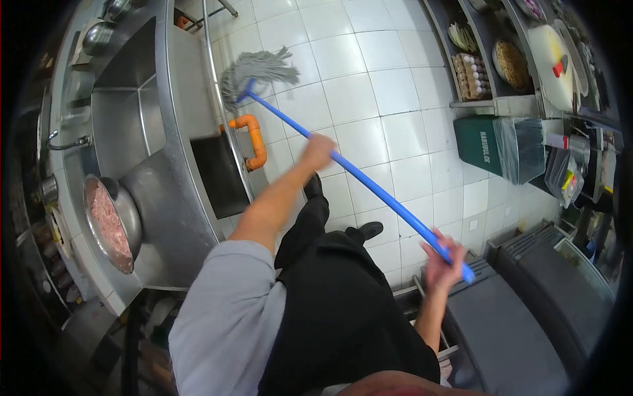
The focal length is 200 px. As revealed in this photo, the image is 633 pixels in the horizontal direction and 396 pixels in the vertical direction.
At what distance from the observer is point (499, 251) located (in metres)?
1.21

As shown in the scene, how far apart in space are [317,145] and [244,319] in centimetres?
54.8

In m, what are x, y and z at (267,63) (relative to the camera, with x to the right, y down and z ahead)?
(-0.340, -0.879, 1.067)

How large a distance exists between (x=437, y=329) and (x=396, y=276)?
1.35m

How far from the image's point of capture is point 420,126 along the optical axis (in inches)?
47.18

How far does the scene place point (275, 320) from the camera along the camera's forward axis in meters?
0.19

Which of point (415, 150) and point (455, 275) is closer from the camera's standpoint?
point (455, 275)

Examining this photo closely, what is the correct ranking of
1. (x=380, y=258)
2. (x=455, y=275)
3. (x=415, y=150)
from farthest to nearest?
(x=380, y=258) → (x=415, y=150) → (x=455, y=275)

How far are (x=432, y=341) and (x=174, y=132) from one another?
854 millimetres

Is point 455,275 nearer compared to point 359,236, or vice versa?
point 455,275

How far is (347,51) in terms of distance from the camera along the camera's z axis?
41.00 inches

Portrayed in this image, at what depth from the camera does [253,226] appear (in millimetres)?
386

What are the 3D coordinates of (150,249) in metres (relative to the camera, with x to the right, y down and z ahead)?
(-0.666, 0.197, 0.573)

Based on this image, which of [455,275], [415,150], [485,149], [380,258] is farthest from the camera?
[380,258]

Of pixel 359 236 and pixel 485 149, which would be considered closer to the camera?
pixel 485 149

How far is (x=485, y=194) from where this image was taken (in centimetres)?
136.1

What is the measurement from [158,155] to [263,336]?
0.57 m

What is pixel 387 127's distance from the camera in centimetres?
120.8

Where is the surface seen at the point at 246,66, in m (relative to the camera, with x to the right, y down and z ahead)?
(-0.479, -0.867, 1.054)

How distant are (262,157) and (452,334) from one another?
154.6 cm

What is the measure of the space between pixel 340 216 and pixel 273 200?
1.00 metres

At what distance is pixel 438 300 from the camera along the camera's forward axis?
1.267 feet

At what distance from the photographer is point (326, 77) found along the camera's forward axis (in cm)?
111.6
